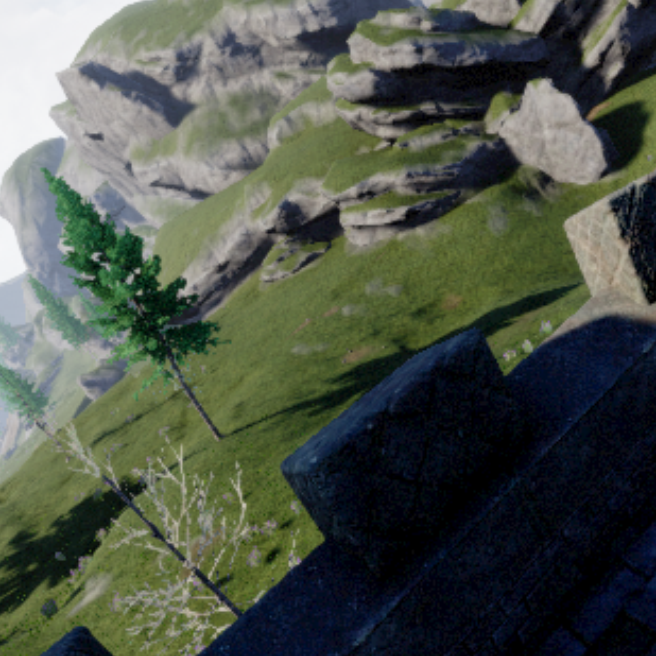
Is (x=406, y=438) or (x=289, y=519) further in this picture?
(x=289, y=519)

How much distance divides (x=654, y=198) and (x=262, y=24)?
7940cm

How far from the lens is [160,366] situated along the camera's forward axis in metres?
35.4

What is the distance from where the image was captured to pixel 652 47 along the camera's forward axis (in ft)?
183

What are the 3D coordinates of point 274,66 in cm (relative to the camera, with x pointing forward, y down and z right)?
(7869, -3085, -596)

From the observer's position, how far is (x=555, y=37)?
5500cm

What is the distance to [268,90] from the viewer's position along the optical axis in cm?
7884

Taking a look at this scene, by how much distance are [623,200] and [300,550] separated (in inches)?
828

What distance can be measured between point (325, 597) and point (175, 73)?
8444cm

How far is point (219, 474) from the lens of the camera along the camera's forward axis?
32.9 meters

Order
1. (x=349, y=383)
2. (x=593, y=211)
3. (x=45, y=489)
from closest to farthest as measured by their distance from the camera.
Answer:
(x=593, y=211)
(x=349, y=383)
(x=45, y=489)

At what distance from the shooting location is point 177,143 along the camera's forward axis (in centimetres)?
8121

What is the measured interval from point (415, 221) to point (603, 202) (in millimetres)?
49352

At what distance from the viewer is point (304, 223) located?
62.0m

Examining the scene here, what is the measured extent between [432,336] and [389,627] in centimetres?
3675

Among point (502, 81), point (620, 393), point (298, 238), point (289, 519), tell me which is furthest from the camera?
point (298, 238)

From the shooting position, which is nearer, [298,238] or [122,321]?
[122,321]

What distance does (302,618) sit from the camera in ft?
14.2

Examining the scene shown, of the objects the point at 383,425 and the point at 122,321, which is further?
the point at 122,321

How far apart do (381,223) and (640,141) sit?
21373mm

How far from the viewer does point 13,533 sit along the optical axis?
43687 mm

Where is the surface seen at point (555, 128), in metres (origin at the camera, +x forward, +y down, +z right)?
(50.10, -15.80, 17.86)

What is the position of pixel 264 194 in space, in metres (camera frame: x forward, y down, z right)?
(64.66, -12.89, -5.69)
